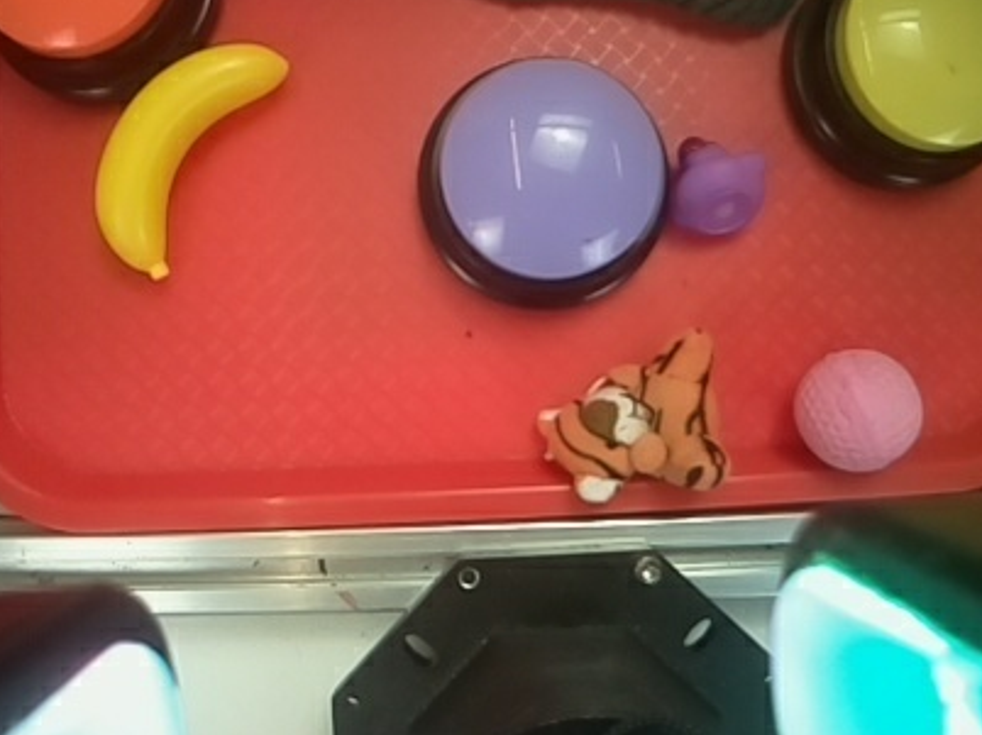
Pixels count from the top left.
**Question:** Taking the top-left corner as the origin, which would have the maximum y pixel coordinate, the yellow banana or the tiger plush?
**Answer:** the tiger plush

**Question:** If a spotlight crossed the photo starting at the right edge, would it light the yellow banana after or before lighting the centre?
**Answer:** after

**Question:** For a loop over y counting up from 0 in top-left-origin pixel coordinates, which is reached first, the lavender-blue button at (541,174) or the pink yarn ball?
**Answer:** the lavender-blue button

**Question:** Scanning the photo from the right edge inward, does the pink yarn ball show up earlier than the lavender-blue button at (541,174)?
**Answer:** yes

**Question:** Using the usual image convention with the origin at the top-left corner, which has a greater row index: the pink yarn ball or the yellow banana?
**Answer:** the pink yarn ball

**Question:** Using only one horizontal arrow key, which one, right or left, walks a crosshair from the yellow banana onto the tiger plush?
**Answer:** right

